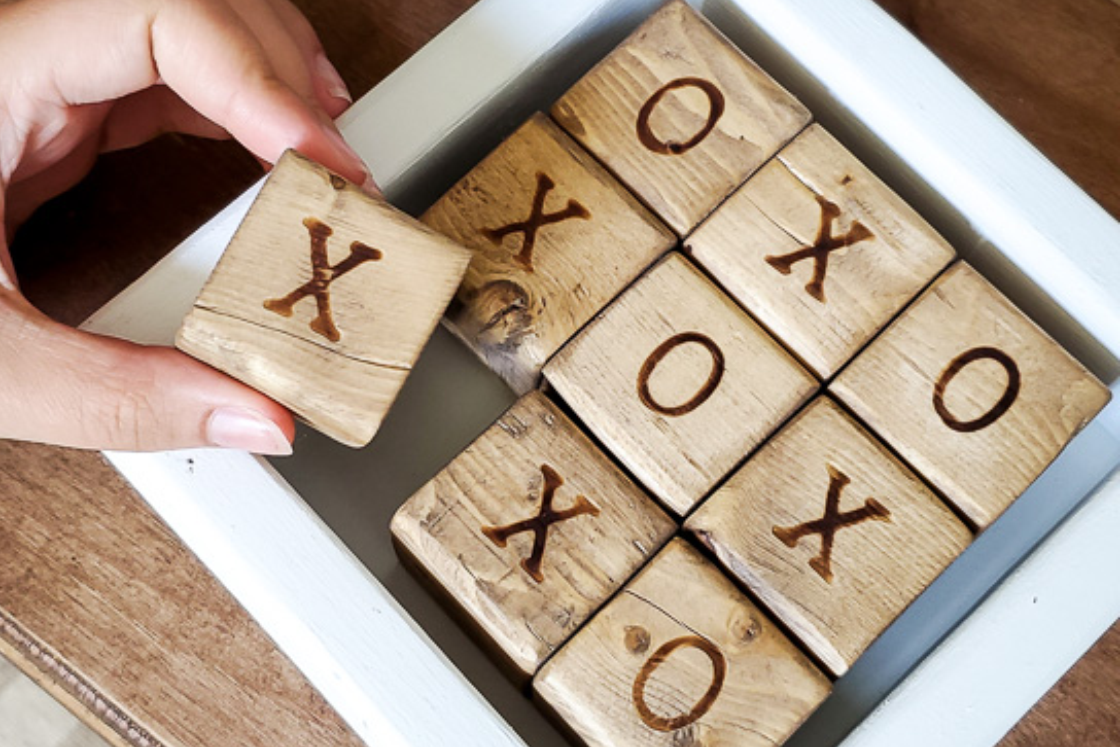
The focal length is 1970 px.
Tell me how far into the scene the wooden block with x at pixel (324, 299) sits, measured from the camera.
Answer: 0.344 m
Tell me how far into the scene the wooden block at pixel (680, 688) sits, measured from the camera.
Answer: 0.357 m
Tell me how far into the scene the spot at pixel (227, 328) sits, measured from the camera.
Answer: 0.342 m
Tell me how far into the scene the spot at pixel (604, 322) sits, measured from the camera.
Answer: 0.378 m
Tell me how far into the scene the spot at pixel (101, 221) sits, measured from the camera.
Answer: 0.440 m
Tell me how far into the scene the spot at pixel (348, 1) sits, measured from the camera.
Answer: 0.455 m
